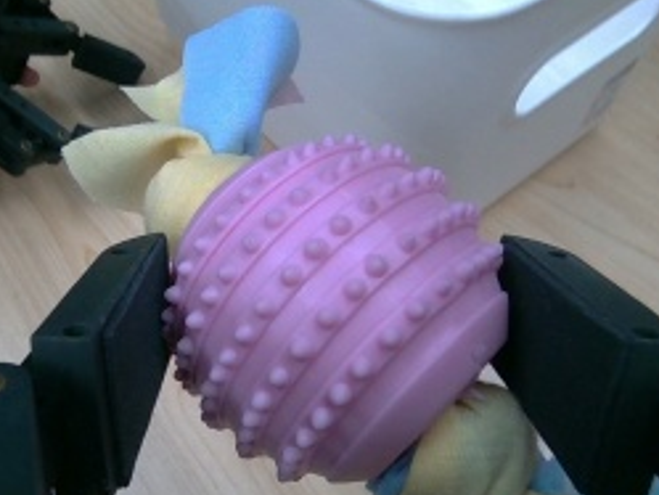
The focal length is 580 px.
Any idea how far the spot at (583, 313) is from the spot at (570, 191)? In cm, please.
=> 25.6
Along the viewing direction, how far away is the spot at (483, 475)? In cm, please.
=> 8.4
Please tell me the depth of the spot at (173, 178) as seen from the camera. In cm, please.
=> 11.0
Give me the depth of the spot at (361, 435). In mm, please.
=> 81
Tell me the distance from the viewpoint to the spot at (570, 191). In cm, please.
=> 31.2
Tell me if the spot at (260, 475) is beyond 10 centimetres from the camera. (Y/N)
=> Y
